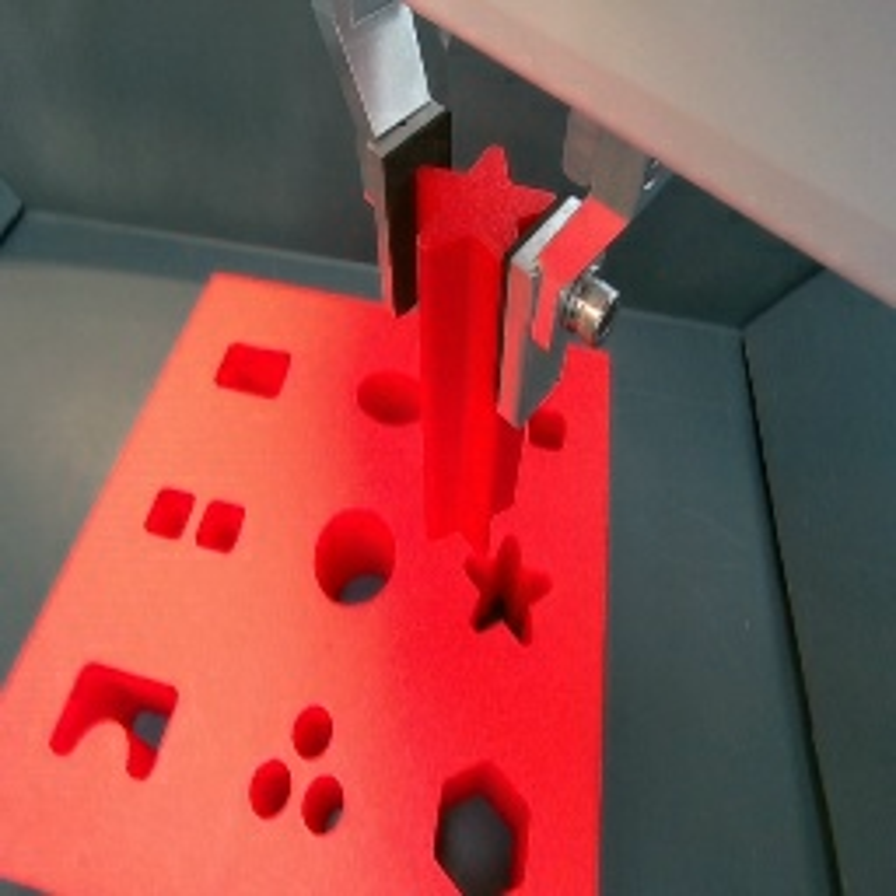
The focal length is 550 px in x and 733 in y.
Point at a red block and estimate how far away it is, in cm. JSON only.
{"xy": [257, 582], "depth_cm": 23.1}
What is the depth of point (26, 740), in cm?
20.2
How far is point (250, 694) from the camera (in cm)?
21.0
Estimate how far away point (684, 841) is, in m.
0.23
